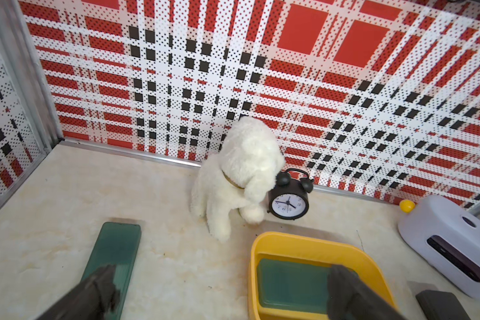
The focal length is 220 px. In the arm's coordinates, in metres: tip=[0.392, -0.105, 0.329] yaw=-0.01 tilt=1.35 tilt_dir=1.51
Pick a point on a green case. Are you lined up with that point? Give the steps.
Green case: pixel (115, 247)
Spot straight below the gripper: below the picture
Gap right in the picture ≈ -0.117 m
Gap up in the picture ≈ 0.152 m
Picture right, in the arm's axes = (cos(yaw), sin(yaw)) = (cos(-0.01), sin(-0.01)) = (1.000, -0.010)
Picture up, in the arm's axes = (-sin(yaw), cos(yaw)) = (0.010, 1.000)
Move = gap right × picture right + gap up × picture up = -0.117 × (1.000, -0.010) + 0.152 × (0.010, 1.000) = (-0.115, 0.153) m
New position = tip + move = (0.392, -0.105) + (-0.115, 0.153) = (0.277, 0.048) m
Length of the move = √((-0.115)² + 0.153²) = 0.191 m
Lined up (within 0.02 m)? 0.191 ≥ 0.02, so no
